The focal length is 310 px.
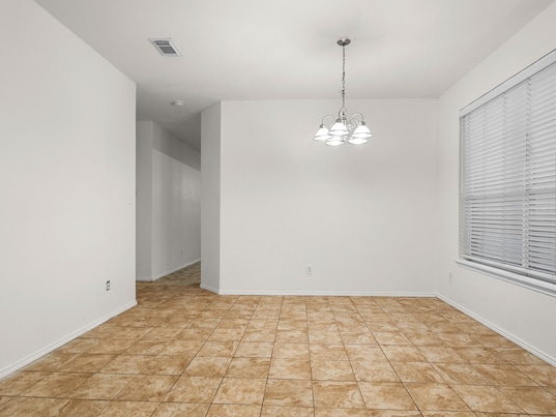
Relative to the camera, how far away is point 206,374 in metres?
2.40

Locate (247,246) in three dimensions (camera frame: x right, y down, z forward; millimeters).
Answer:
(-454, 591, 4840)

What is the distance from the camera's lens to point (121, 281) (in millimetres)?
3989

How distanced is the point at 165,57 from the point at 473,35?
3.21m

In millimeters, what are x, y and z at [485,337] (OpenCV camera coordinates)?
(2060, 1286, 3019)

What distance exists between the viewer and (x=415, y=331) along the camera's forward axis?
10.6 ft

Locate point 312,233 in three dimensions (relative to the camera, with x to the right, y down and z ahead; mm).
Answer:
(530, 381, 4772)

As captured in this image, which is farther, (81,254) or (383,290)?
(383,290)

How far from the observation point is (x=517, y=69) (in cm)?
293

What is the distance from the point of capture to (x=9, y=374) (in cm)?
243

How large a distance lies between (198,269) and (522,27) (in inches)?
258

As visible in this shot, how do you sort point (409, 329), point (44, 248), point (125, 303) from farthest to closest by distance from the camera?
1. point (125, 303)
2. point (409, 329)
3. point (44, 248)

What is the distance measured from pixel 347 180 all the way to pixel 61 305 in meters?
3.76

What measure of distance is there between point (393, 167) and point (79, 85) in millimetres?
4061

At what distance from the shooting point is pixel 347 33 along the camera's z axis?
118 inches

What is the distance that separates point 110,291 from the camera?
375 cm

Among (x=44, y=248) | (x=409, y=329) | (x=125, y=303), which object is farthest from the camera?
(x=125, y=303)

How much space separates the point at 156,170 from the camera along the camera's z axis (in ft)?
20.1

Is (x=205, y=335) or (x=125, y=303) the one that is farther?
(x=125, y=303)

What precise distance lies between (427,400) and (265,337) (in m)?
1.57

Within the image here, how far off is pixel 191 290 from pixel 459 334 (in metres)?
3.83

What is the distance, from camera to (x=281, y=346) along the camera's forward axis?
291 centimetres
